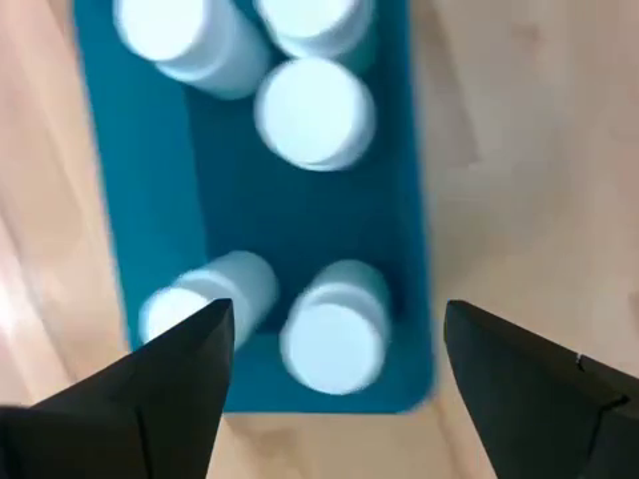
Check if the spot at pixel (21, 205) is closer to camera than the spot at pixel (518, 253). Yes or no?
no
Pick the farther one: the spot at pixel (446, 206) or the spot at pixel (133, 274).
the spot at pixel (446, 206)
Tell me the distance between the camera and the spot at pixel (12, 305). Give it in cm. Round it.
27 centimeters
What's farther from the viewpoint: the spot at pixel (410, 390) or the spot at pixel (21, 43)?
the spot at pixel (21, 43)
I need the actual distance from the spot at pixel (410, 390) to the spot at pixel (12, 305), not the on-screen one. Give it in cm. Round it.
25 centimeters
